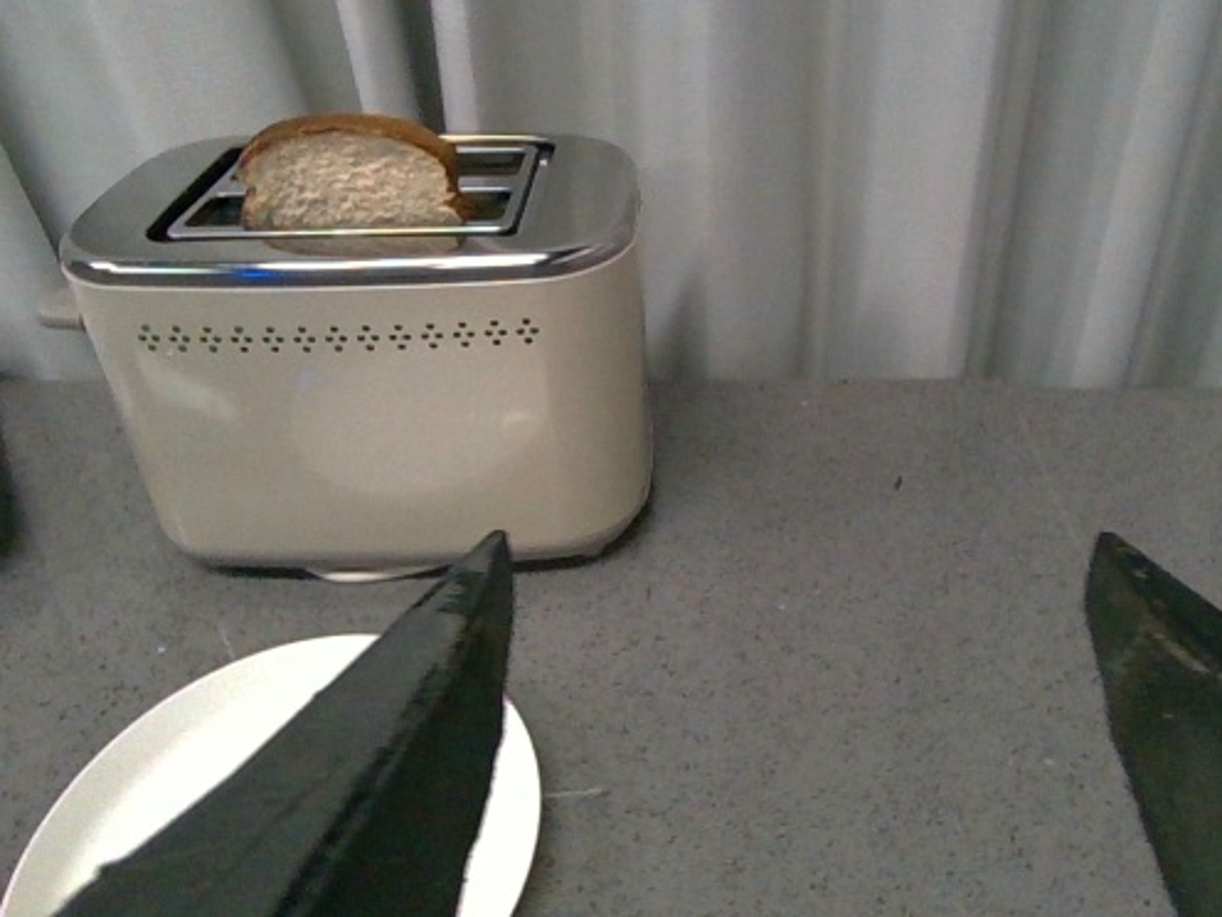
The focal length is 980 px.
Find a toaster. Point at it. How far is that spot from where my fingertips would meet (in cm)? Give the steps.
Where the fingertips would meet: at (778, 558), depth ≈ 10.0 cm
Toaster: at (346, 405), depth ≈ 43.0 cm
Ahead = object depth - fingertip depth = 43.0 - 10.0 = 33.0 cm
Right of the fingertips ≈ -16.4 cm
Down from the fingertips ≈ 0.7 cm
Distance = sqrt(ahead^2 + right^2 + down^2) = sqrt(33.0^2 + (-16.4)^2 + 0.7^2) = 36.9 cm
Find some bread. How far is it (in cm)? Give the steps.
Pixel: (341, 171)
Edge pixels: (237, 173), (454, 169)
Size in pixels = sqrt((454 - 237)^2 + (173 - 169)^2) = 217 px
True size ≈ 9.1 cm
Distance from the camera = focal length * true size / size in pixels = 980 * 9.1 / 217 = 41.1 cm
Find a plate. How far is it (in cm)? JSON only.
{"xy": [210, 725], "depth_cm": 41.1}
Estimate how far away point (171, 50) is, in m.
0.54
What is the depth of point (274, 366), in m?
0.42
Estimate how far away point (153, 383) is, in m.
0.42
